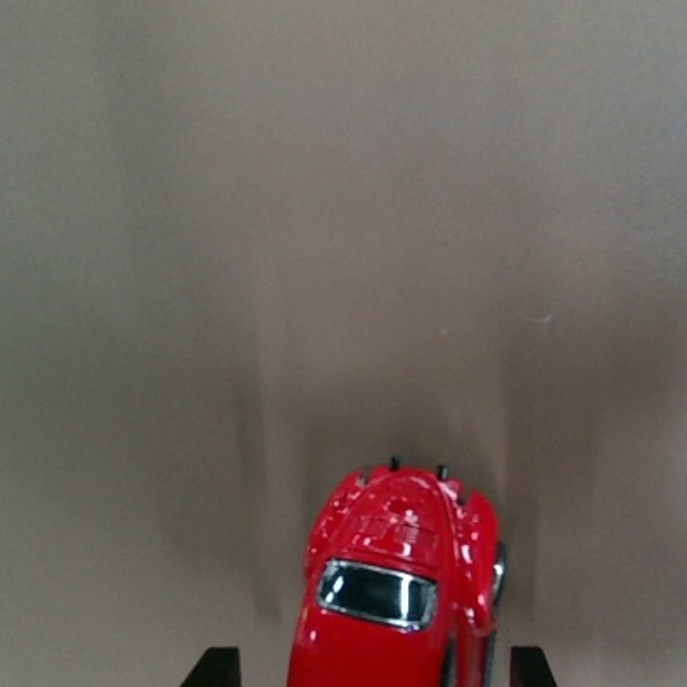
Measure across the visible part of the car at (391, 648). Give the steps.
Real size ≈ 4.3 cm
Edge pixels: (294, 637), (490, 661)
Size in pixels = √((490 - 294)² + (661 - 637)²) = 197 px
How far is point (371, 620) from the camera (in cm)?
12.9
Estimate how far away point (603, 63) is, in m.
0.13
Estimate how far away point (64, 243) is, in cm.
18.1
